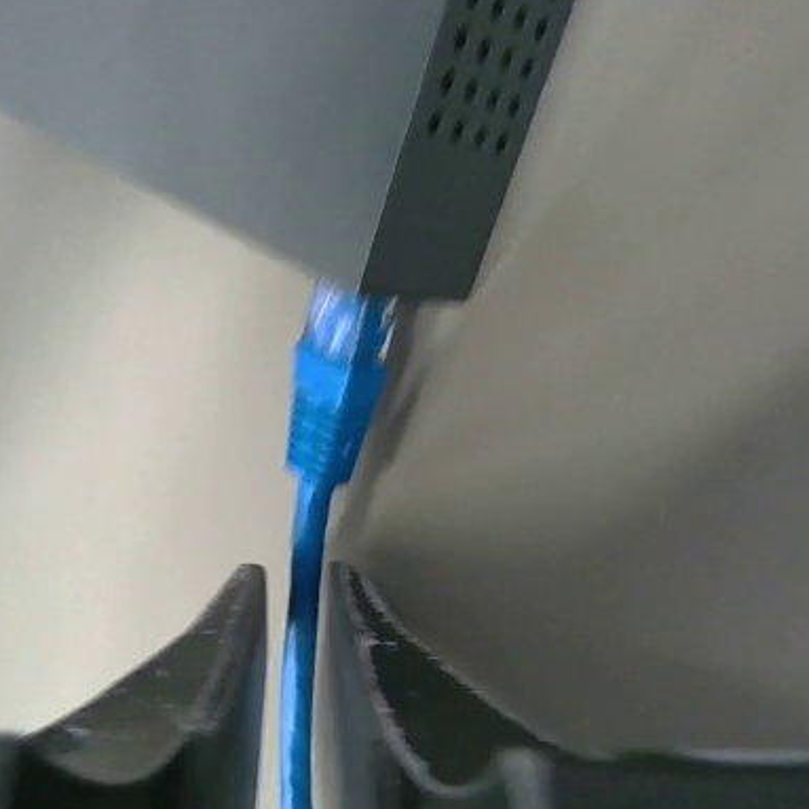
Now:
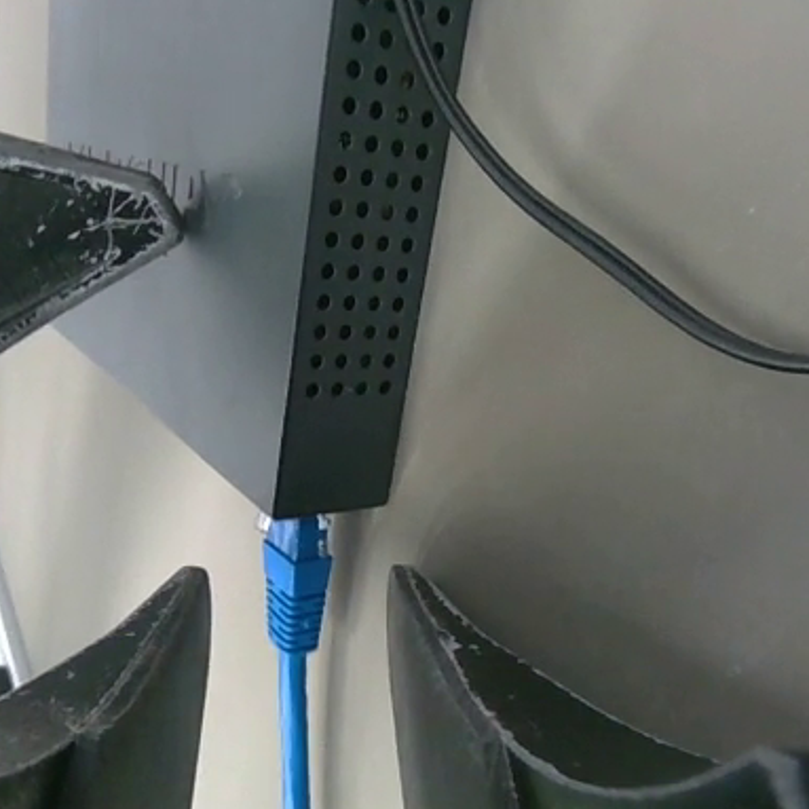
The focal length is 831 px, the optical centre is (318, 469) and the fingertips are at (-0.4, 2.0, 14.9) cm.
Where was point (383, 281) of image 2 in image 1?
out of view
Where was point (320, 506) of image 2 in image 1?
[407, 284]
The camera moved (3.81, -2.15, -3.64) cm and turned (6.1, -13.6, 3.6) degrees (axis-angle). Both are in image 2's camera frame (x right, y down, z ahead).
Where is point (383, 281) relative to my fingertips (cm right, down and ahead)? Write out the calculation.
In image 1: out of view, so can't triangulate
Estimated depth ≈ 13.8 cm
Right of the camera = (x - centre x) × depth / focal length = (383 - 318) × 13.8 / 831 = 1.1 cm
Down from the camera = (y - centre y) × depth / focal length = (281 - 469) × 13.8 / 831 = -3.1 cm
From the fingertips = (right, down, depth) - fingertips = (1.1, -3.1, 13.8) - (-0.4, 2.0, 14.9) = (1.5, -5.1, -1.1) cm
Is that point where the fingertips would close? no
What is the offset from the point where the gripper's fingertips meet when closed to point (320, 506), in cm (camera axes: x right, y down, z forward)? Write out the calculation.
In image 1: (407, 284)
Lens distortion: small
Corrected for the turn = (407, 284) rotated by (-6.1, 13.6, -3.6) degrees = (602, 356)
Disparity in x = 602 - 320 = 282 px
Pixels from centre = 602 - 318 = 284 px
Depth = (focal length × move right - pixels from centre × move ahead) / disparity = (831 × 3.81 - 284 × (-3.64)) / 282 = (3166.11 - (-1033.76)) / 282 = 4199.87 / 282 = 14.9 cm
Right of the camera = (x - centre x) × depth / focal length = (320 - 318) × 14.9 / 831 = 0.0 cm
Down from the camera = (y - centre y) × depth / focal length = (506 - 469) × 14.9 / 831 = 0.7 cm
From the fingertips = (right, down, depth) - fingertips = (0.0, 0.7, 14.9) - (-0.4, 2.0, 14.9) = (0.4, -1.3, 0.0) cm
Is that point where the fingertips would close? maybe
